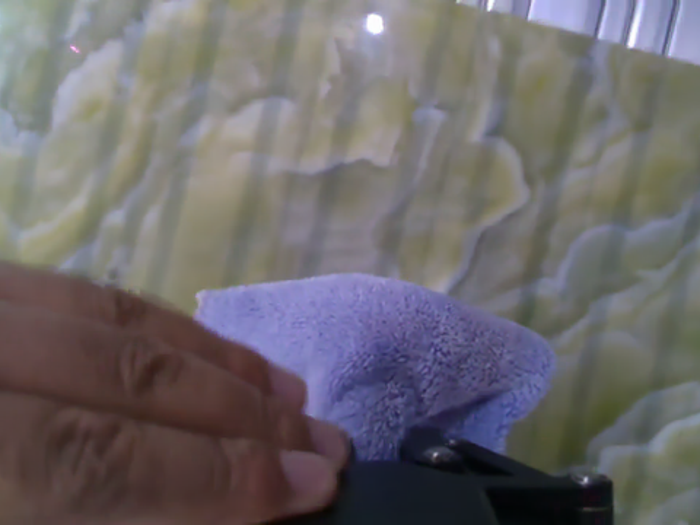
[request] what depth is the spot at column 535, row 274 at
[mm]
[reply] 357mm.
[request] depth from camera for the spot at column 623, row 430
[mm]
[reply] 356mm.
[request] need distance the spot at column 623, row 430 to the spot at column 560, row 150
[mm]
[reply] 158mm.
[request] What's the depth to the spot at column 470, row 251, in mm?
[reply] 358mm.
[request] what depth is the spot at column 359, row 185 at
[mm]
[reply] 360mm.
[request] depth from camera for the spot at column 51, row 133
[mm]
[reply] 366mm.
[request] Compute the depth of the spot at column 470, row 73 in camera coordinates. [mm]
[reply] 356mm.
